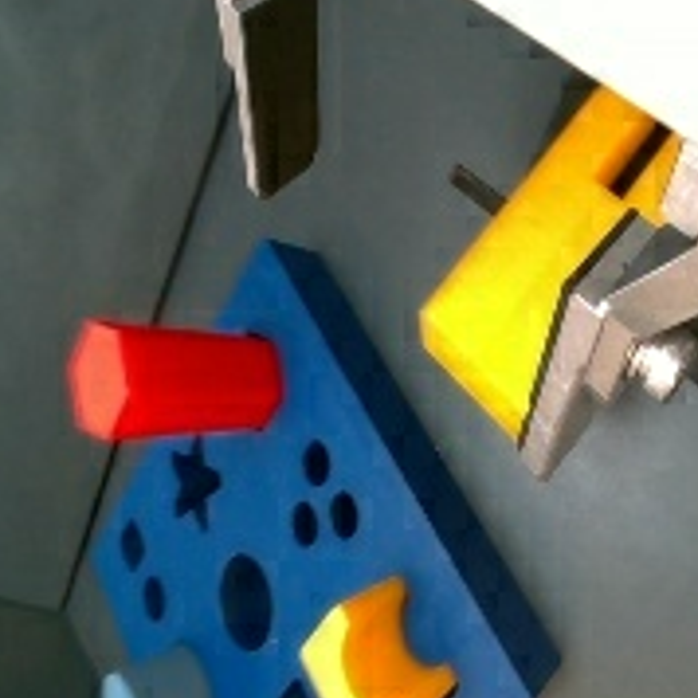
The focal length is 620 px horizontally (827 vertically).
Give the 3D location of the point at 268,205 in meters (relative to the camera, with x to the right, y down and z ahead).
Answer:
(-0.053, -0.071, 0.418)

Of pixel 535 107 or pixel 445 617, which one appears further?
pixel 535 107

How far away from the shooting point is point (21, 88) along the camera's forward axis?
1.344ft

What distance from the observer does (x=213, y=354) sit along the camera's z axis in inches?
12.01

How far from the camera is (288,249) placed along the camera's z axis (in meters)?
0.364

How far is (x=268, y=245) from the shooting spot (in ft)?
1.152

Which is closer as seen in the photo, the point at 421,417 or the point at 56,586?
the point at 421,417

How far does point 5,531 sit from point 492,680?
42.4 cm

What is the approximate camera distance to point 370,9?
1.235ft

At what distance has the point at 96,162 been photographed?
1.412 feet

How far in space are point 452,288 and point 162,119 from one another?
0.279 metres

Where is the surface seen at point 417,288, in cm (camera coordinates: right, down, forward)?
(3.9, -2.6, 35.3)

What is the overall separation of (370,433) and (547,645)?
0.391 ft

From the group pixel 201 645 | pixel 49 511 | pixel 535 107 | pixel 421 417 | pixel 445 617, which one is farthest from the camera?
pixel 49 511

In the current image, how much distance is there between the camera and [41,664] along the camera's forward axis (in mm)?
500

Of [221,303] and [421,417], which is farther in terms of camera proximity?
[221,303]

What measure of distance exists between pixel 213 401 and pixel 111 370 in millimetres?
53

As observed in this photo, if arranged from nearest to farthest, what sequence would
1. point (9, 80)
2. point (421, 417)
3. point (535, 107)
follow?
1. point (535, 107)
2. point (421, 417)
3. point (9, 80)

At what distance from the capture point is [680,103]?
0.227 feet

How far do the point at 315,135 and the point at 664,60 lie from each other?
11.9 cm

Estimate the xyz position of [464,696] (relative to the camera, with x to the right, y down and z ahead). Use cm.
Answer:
(5.4, 12.1, 27.7)

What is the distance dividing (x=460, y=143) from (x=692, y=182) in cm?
25.4

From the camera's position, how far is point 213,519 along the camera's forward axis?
14.58 inches
